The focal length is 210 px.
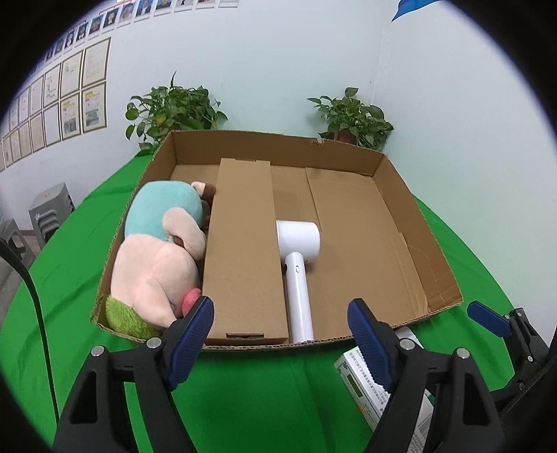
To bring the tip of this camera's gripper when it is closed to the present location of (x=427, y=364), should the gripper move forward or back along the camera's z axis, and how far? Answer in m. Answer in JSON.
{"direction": "back", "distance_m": 0.076}

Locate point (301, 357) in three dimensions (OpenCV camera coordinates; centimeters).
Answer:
(2.6, 13.5, 22.5)

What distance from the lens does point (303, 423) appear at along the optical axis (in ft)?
0.54

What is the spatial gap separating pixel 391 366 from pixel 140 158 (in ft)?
3.32

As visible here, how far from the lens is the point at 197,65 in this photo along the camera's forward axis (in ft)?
2.58

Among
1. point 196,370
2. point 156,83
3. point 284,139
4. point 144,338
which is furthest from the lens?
point 156,83

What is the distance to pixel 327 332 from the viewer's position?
25.0 cm

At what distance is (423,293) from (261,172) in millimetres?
334

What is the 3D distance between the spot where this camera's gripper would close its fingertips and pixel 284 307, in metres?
0.07

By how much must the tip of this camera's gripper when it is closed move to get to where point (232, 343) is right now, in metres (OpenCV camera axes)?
(-0.043, 0.055, 0.043)

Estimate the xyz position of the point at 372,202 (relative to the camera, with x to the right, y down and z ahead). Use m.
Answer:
(0.190, -0.081, 0.408)

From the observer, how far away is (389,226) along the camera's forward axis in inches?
14.91

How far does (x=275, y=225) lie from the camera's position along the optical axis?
254 mm

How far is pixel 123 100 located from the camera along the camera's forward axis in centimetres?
80.5

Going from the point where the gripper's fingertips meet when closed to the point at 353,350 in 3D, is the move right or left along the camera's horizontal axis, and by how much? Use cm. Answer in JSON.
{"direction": "right", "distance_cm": 8.1}

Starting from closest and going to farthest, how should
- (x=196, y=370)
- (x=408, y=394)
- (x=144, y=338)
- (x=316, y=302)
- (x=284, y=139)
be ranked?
(x=408, y=394) → (x=144, y=338) → (x=196, y=370) → (x=316, y=302) → (x=284, y=139)

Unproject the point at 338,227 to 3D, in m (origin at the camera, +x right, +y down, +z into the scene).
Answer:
(0.099, -0.025, 0.354)

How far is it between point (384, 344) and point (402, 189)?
1.252 feet

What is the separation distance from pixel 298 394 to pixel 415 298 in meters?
0.24

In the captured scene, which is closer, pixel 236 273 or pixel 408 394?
pixel 408 394

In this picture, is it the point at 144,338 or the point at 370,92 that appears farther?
the point at 370,92

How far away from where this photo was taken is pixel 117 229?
189mm

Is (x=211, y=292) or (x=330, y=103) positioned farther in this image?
(x=330, y=103)

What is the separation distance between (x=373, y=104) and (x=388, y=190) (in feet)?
3.11

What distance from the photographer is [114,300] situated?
5.73 inches

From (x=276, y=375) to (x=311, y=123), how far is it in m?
1.24

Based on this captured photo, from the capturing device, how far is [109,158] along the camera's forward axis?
100.4 cm
